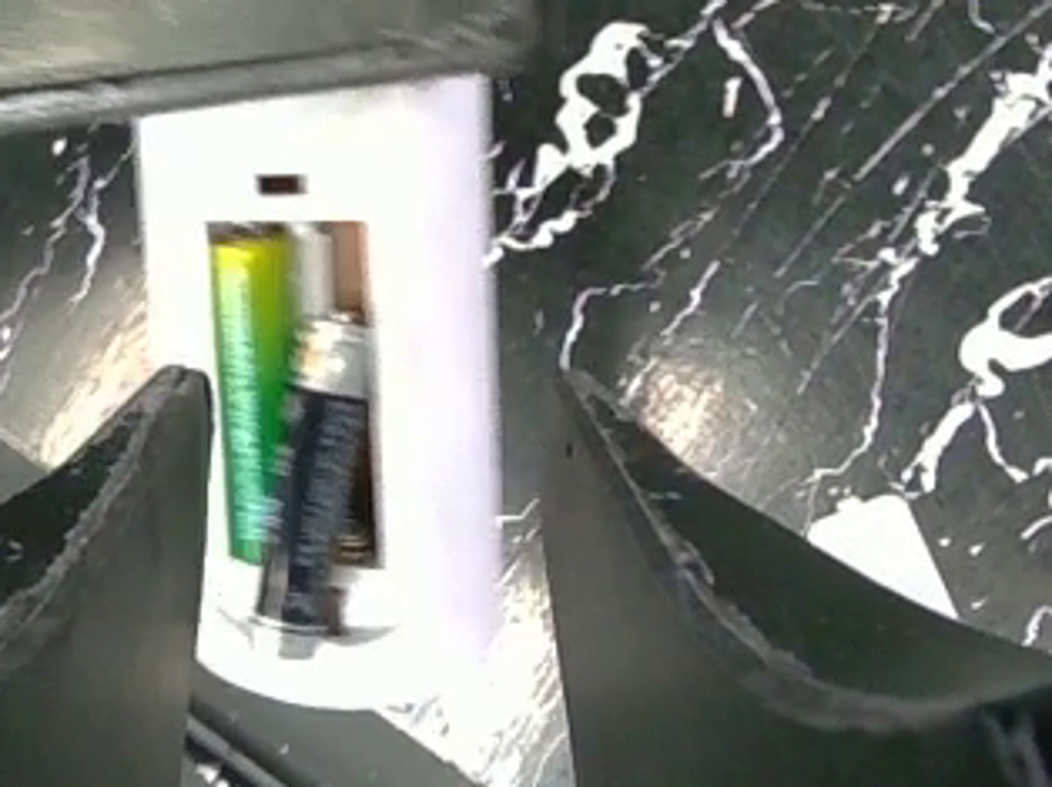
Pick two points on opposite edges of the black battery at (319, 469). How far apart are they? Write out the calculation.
Physical span ≈ 4.2 cm
Edge pixels: (295, 632), (342, 320)
Span in pixels = √((342 − 295)² + (632 − 320)²) = 316 px
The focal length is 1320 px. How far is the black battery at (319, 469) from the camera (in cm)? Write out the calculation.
Depth = focal length × physical span ÷ span in pixels = 1320 × 4.2 ÷ 316 = 17.5 cm
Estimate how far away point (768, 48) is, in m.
0.367
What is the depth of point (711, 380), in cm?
36.4
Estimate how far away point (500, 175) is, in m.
0.376
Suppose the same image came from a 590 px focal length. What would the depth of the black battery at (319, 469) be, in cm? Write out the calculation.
Depth = focal length × physical span ÷ span in pixels = 590 × 4.2 ÷ 316 = 7.8 cm
